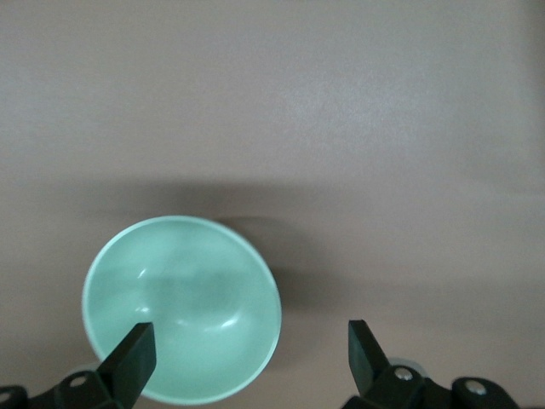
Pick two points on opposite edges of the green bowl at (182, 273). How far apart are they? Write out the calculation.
Physical size ≈ 13.9 cm
Opposite edges: (106, 244), (261, 372)
Apparent size = √((261 − 106)² + (372 − 244)²) = 201 px
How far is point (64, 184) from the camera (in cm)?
26.1
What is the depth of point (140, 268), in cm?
25.8
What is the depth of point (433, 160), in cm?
24.6
